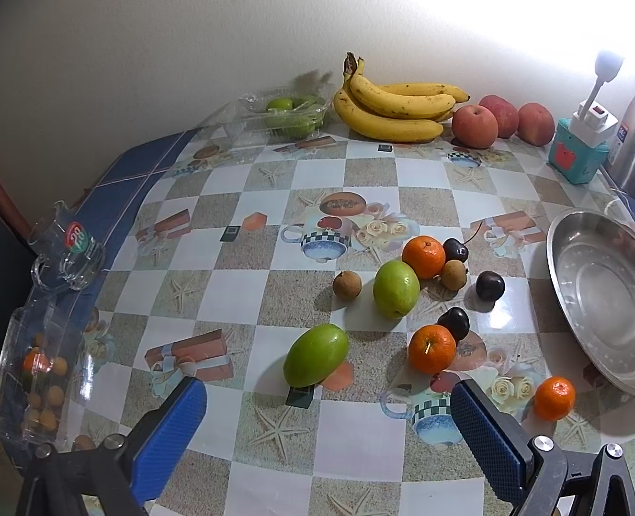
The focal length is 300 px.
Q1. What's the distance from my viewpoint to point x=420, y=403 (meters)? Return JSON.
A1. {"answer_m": 0.196}

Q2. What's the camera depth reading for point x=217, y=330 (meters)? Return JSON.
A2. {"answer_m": 0.263}

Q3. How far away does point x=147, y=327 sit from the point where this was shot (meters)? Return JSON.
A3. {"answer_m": 0.277}

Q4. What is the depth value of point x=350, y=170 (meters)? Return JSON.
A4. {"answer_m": 0.377}

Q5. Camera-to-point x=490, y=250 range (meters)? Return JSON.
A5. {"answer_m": 0.274}

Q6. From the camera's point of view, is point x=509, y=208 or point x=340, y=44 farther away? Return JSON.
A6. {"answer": "point x=340, y=44"}

